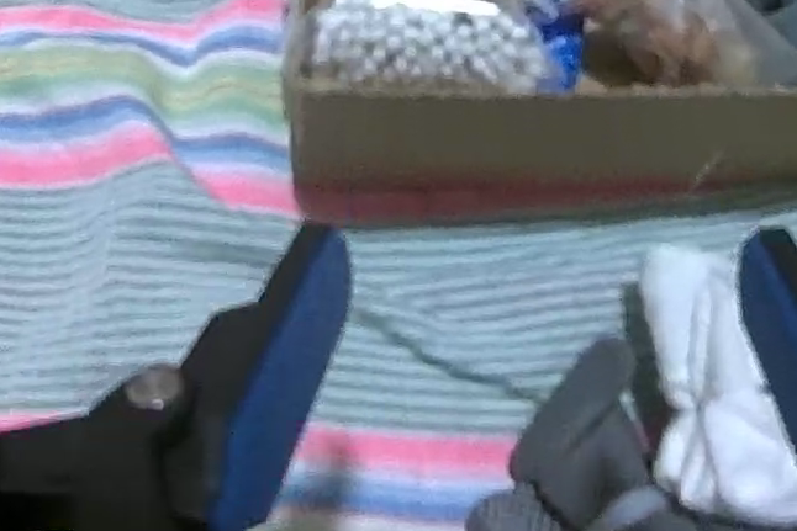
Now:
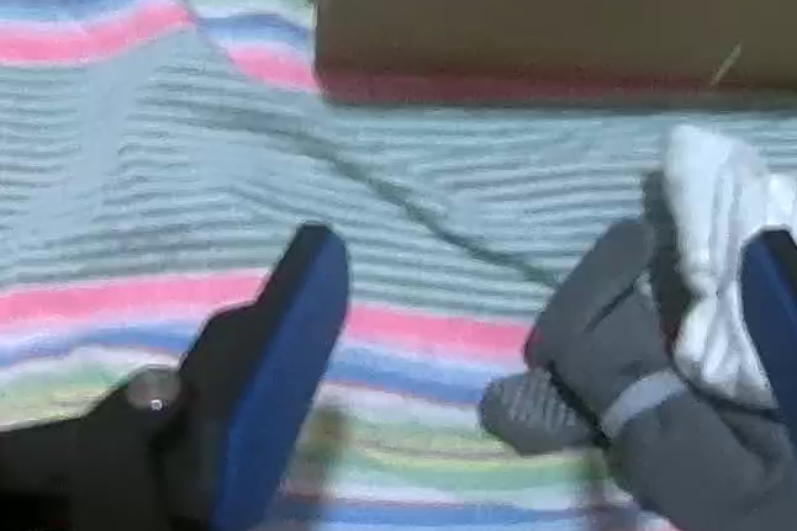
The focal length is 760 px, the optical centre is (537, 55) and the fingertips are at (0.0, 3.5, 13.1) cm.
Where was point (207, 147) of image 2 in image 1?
[190, 281]
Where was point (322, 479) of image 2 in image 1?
out of view
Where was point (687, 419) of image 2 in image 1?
out of view
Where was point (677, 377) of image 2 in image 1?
[658, 493]
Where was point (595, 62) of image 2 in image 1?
[573, 175]
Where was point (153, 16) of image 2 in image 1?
[131, 143]
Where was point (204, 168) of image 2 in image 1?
[187, 303]
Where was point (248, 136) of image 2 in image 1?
[229, 268]
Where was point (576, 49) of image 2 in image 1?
[553, 166]
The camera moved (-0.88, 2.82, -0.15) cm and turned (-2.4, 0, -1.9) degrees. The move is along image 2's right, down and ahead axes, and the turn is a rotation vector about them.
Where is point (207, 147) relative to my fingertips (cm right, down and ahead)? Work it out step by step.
In image 1: (190, 281)
Lens distortion: too large to triangulate
Depth ≈ 20.3 cm
Right of the camera ≈ -9.5 cm
Down from the camera ≈ 2.7 cm
From the fingertips = (right, down, depth) − fingertips = (-9.5, 2.7, 20.3) − (0.0, 3.5, 13.1) = (-9.5, -0.8, 7.2) cm
Would the fingertips close on that exact spot? no
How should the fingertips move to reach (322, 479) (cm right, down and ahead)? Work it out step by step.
In image 1: out of view, so can't triangulate
Depth ≈ 15.0 cm
Right of the camera ≈ -5.0 cm
Down from the camera ≈ 9.8 cm
From the fingertips = (right, down, depth) − fingertips = (-5.0, 9.8, 15.0) − (0.0, 3.5, 13.1) = (-5.0, 6.3, 1.9) cm
Would the fingertips close on that exact spot? no
